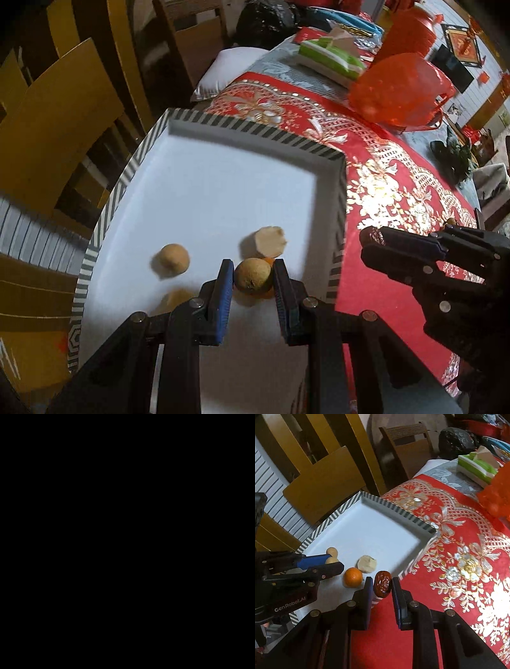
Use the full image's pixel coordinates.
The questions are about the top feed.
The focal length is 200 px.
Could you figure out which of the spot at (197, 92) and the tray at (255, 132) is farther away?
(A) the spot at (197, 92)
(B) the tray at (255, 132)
A
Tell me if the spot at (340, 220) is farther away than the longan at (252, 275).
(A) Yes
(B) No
A
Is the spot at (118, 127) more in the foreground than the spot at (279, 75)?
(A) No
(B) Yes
A
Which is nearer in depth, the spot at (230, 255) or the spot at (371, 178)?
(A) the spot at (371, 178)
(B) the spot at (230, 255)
B
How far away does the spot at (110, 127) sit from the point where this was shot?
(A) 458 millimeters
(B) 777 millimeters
A
